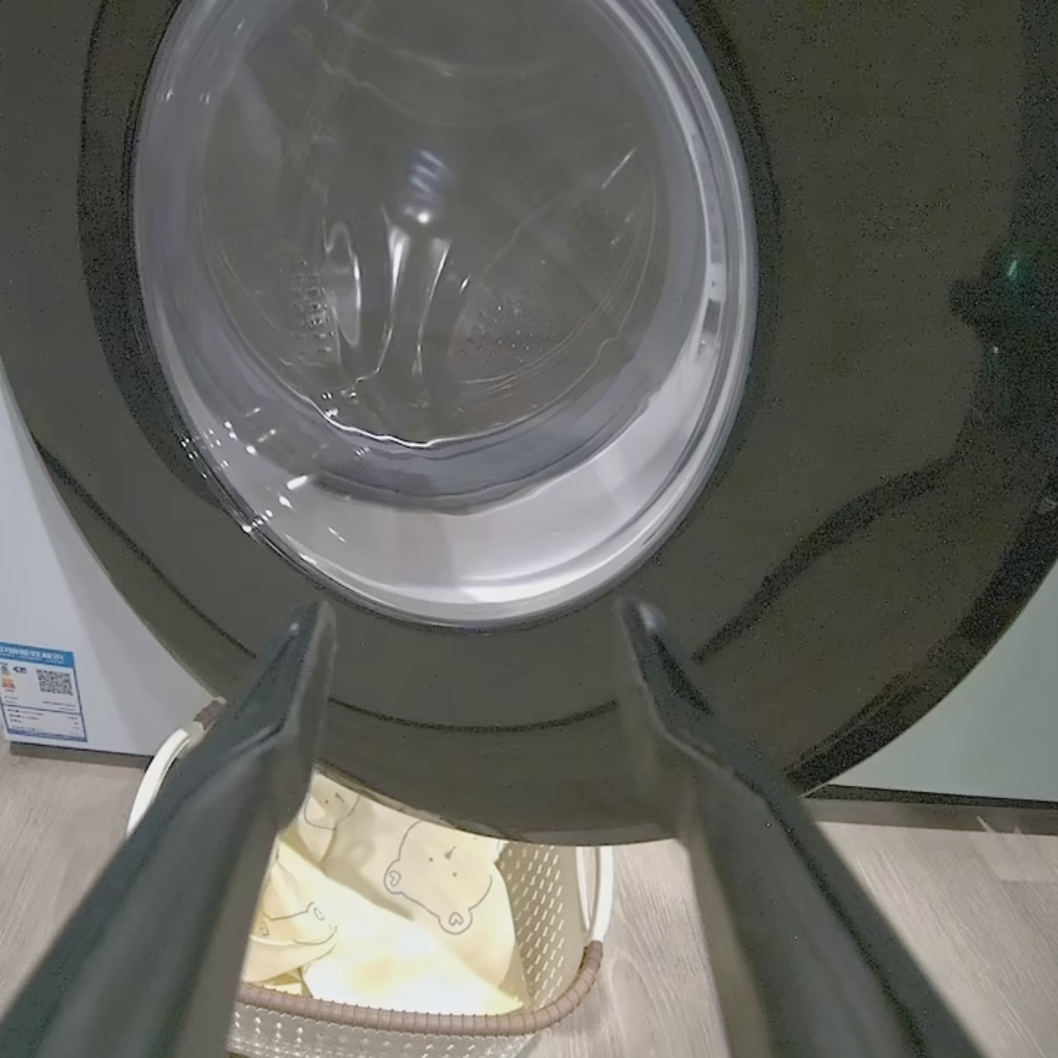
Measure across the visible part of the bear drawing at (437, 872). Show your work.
True span ~ 6.7 cm
Edge pixels: (399, 850), (482, 899)
Apparent span = sqrt((482 - 399)**2 + (899 - 850)**2) = 96 px
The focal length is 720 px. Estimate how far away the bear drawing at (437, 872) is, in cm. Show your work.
Distance from the camera = focal length * true span / apparent span = 720 * 6.7 / 96 = 50.2 cm
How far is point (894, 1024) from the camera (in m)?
0.049
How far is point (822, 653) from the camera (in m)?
0.234
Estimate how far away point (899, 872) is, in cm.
71.2
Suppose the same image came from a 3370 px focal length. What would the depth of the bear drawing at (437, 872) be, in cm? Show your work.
Distance from the camera = focal length * true span / apparent span = 3370 * 6.7 / 96 = 235.2 cm
